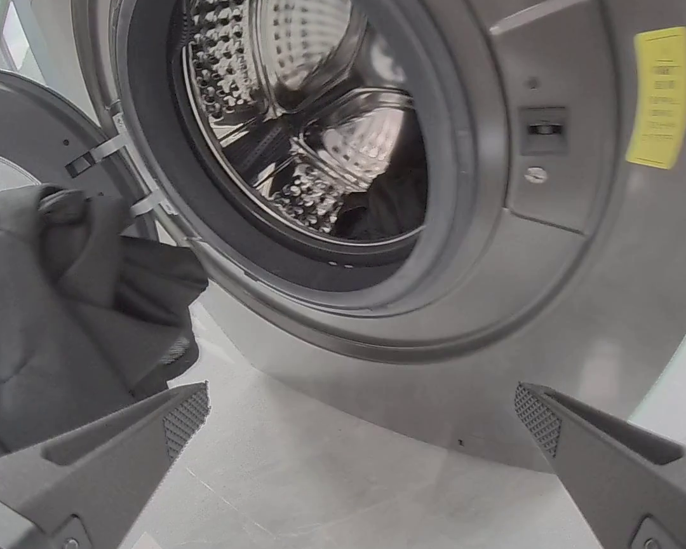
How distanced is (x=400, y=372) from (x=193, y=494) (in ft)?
1.52

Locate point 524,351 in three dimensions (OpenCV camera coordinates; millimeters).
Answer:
(125, 56, 212)

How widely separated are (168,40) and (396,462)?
0.59m

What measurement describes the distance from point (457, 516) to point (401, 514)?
7.5 centimetres

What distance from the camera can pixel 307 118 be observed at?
0.53 m

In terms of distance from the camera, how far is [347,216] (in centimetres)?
44.5

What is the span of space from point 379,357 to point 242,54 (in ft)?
1.62

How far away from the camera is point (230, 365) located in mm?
700

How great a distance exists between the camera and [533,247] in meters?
0.16

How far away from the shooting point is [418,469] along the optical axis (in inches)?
17.58

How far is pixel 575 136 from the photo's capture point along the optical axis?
108mm

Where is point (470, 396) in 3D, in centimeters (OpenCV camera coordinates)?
(11.8, 11.7, 29.5)

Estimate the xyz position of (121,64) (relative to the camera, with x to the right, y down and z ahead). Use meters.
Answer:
(-0.192, -0.171, 0.213)

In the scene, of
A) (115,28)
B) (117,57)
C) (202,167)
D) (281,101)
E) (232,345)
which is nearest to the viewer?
(115,28)

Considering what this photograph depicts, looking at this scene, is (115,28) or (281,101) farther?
(281,101)

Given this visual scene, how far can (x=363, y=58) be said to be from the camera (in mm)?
386

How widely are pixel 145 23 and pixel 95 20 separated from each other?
0.07 metres

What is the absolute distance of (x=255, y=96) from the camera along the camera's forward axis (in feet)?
1.68

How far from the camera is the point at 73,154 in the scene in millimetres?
267

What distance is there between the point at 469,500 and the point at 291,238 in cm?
41.7

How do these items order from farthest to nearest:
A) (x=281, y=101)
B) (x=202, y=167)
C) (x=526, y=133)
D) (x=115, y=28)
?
(x=281, y=101), (x=202, y=167), (x=115, y=28), (x=526, y=133)

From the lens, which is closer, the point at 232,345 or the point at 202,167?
the point at 202,167

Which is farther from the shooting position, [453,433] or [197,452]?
[197,452]
